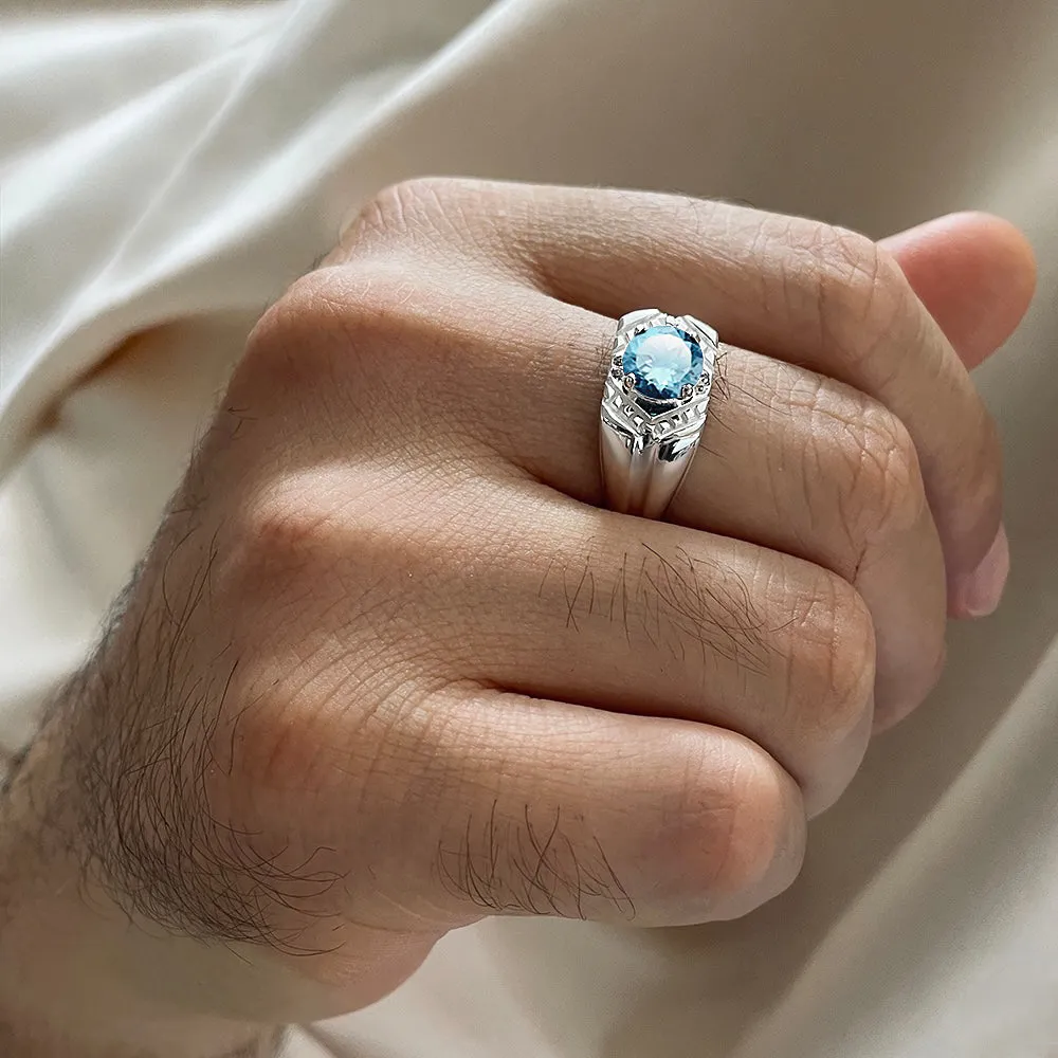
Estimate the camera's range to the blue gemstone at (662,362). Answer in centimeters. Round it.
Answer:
About 19 cm
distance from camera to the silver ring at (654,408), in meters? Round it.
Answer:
About 0.19 m
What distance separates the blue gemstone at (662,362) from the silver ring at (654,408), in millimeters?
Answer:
About 6 mm
